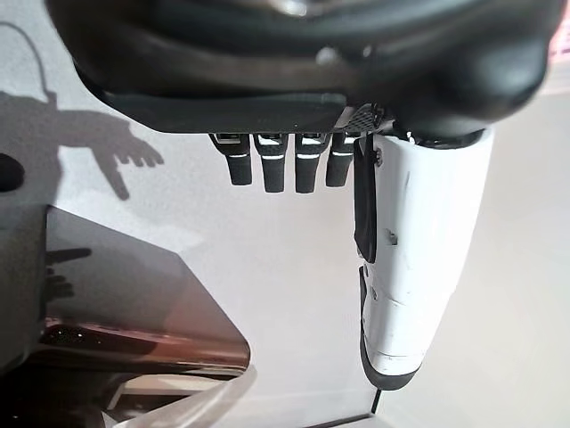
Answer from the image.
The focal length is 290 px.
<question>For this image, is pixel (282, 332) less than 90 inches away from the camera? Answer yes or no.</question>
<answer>yes</answer>
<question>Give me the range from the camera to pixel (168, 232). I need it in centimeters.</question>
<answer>approx. 69.7 centimeters</answer>
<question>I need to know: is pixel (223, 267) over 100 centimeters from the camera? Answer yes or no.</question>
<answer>no</answer>
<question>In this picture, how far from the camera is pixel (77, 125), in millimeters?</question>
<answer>approx. 539 millimeters</answer>
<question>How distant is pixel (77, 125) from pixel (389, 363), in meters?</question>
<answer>approx. 0.655 meters</answer>
